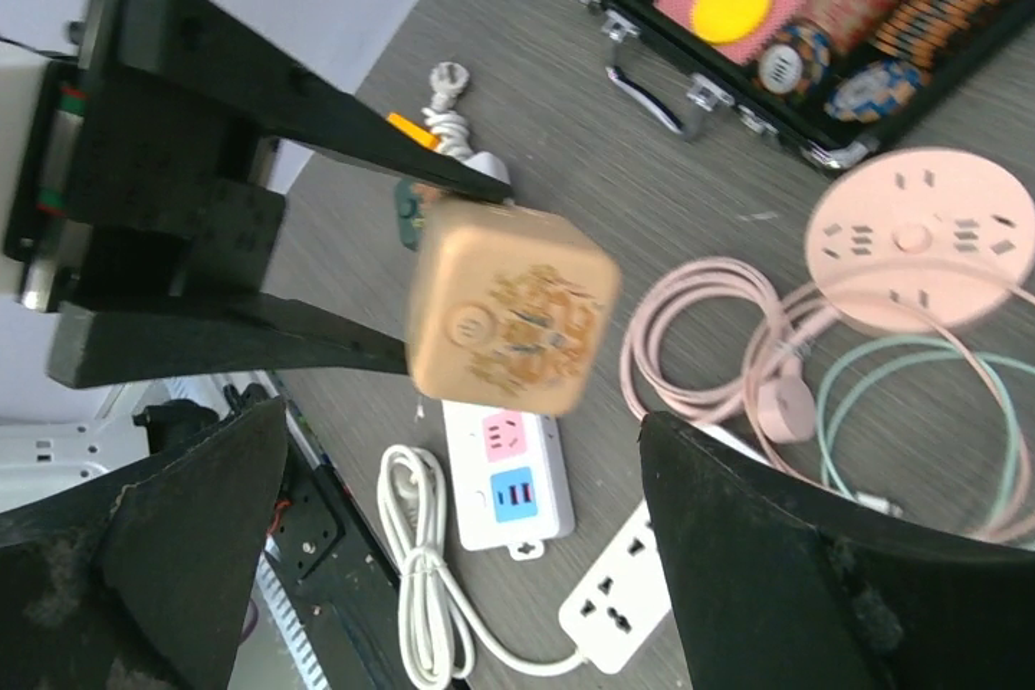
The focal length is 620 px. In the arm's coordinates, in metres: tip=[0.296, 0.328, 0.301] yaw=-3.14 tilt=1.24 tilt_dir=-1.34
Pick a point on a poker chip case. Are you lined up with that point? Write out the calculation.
Poker chip case: pixel (831, 71)
Where the gripper would land, going straight down: (721, 488)
Gap right in the picture ≈ 0.096 m
Gap up in the picture ≈ 0.238 m
Picture right, in the arm's axes = (cos(yaw), sin(yaw)) = (cos(-3.14), sin(-3.14)) = (-1.000, -0.002)
Picture up, in the arm's axes = (-sin(yaw), cos(yaw)) = (0.002, -1.000)
Move = gap right · picture right + gap up · picture up = 0.096 · (-1.000, -0.002) + 0.238 · (0.002, -1.000) = (-0.096, -0.238) m
Target = tip + move = (0.296, 0.328) + (-0.096, -0.238) = (0.200, 0.090) m
Distance to move = √((-0.096)² + (-0.238)²) = 0.257 m
Lined up (within 0.02 m)? 0.257 ≥ 0.02, so no
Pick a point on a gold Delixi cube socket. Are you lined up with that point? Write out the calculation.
Gold Delixi cube socket: pixel (513, 288)
Where the gripper would land, going straight down: (721, 488)
Gap right in the picture ≈ 0.001 m
Gap up in the picture ≈ 0.042 m
Picture right, in the arm's axes = (cos(yaw), sin(yaw)) = (cos(-3.14), sin(-3.14)) = (-1.000, -0.002)
Picture up, in the arm's axes = (-sin(yaw), cos(yaw)) = (0.002, -1.000)
Move = gap right · picture right + gap up · picture up = 0.001 · (-1.000, -0.002) + 0.042 · (0.002, -1.000) = (-0.001, -0.042) m
Target = tip + move = (0.296, 0.328) + (-0.001, -0.042) = (0.295, 0.286) m
Distance to move = √((-0.001)² + (-0.042)²) = 0.042 m
Lined up (within 0.02 m)? 0.042 ≥ 0.02, so no
